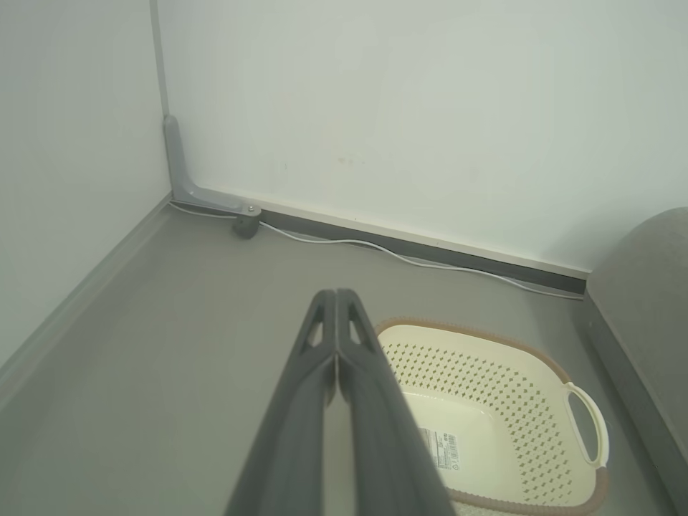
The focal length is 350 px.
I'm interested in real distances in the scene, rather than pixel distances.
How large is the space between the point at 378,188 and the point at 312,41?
32.1 centimetres

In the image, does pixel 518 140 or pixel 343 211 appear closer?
pixel 518 140

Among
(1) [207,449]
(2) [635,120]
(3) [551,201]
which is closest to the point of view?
(1) [207,449]

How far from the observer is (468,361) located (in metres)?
0.54

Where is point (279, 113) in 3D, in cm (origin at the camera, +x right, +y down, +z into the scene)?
(-13.2, -29.8, 72.9)

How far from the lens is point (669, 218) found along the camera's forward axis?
0.60 meters

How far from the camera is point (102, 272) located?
636 millimetres

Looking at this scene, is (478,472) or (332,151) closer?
(478,472)

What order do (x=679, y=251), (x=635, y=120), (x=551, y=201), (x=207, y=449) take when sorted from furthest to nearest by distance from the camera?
1. (x=551, y=201)
2. (x=635, y=120)
3. (x=679, y=251)
4. (x=207, y=449)

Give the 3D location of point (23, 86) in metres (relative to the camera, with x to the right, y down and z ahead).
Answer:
(-0.383, -0.206, 0.403)

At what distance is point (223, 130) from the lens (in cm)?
76.5

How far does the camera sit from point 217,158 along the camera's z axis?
31.86 inches

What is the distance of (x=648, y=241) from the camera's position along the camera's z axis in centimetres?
61.2

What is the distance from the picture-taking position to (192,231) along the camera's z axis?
2.737 feet

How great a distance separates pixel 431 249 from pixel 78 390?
76.3 centimetres

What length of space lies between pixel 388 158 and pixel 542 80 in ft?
1.03

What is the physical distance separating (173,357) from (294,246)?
38.3cm

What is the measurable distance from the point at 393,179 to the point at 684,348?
585mm

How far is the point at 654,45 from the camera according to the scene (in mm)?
571

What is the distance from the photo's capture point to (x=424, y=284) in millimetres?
832

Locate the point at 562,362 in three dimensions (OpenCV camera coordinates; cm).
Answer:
(45.8, 21.7, 70.9)

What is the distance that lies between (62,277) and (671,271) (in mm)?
977
